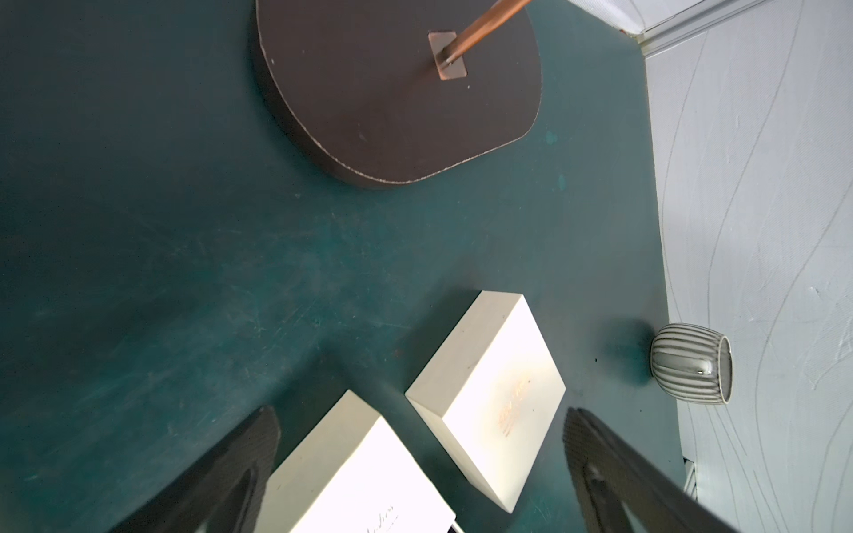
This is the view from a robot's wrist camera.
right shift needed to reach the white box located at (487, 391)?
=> yes
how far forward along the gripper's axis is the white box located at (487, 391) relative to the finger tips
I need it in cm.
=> Only counting the approach direction, the white box located at (487, 391) is forward of the fingertip plane by 5.9 cm.
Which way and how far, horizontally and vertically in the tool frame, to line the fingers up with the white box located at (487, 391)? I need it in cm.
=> To line the gripper up with the white box located at (487, 391) in its own frame, it should move 3.7 cm to the right and 5.4 cm down.
